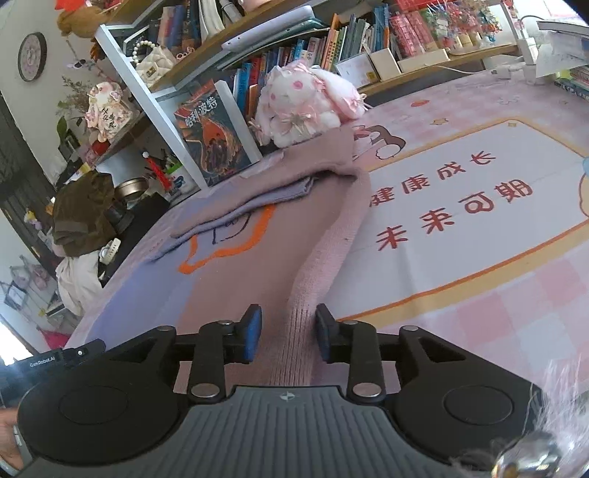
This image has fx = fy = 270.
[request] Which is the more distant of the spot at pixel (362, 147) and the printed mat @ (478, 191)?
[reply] spot at pixel (362, 147)
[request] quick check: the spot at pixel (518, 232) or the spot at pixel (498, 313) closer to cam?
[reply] spot at pixel (498, 313)
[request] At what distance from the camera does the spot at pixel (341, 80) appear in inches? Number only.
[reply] 18.9
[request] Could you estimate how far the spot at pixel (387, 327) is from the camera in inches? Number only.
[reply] 5.5
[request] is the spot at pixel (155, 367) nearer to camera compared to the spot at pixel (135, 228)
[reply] Yes
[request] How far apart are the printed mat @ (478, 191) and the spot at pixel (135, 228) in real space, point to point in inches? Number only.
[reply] 31.4
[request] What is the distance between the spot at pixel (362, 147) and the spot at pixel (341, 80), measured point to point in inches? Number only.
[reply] 8.8
